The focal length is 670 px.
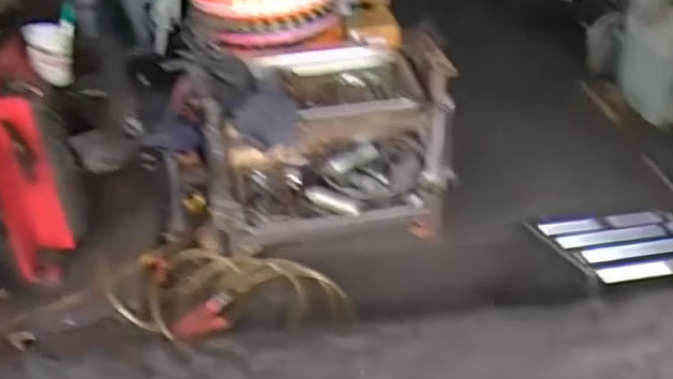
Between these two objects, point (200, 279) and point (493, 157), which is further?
point (493, 157)

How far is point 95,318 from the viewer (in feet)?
5.23

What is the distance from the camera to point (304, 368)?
49.35 inches

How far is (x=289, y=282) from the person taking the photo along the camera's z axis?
5.397 feet

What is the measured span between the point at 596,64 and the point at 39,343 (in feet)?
7.36

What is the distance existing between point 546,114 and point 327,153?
28.39 inches

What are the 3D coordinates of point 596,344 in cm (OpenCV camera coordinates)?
(48.5, 28.9, 124.7)

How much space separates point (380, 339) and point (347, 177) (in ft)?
1.95

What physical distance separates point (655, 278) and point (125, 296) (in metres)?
1.23

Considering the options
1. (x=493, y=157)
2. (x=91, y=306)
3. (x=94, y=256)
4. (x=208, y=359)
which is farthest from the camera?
(x=493, y=157)

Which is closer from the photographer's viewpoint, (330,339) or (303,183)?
(330,339)

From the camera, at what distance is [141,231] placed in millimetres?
2174

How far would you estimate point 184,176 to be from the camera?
2.05 metres

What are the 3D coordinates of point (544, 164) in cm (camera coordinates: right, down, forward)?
(62.3, -7.5, 199.7)

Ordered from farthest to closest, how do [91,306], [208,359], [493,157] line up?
[493,157], [91,306], [208,359]

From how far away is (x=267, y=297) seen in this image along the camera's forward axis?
1.62 metres

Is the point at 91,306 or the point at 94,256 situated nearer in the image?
the point at 91,306

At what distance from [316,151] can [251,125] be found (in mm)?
397

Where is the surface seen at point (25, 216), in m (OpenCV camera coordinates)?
(-0.745, 0.065, 1.599)

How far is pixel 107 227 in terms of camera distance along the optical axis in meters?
2.12

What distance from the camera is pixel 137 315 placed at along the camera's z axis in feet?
5.28

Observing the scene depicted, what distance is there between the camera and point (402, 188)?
5.736ft

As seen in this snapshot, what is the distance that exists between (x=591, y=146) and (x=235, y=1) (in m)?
1.16
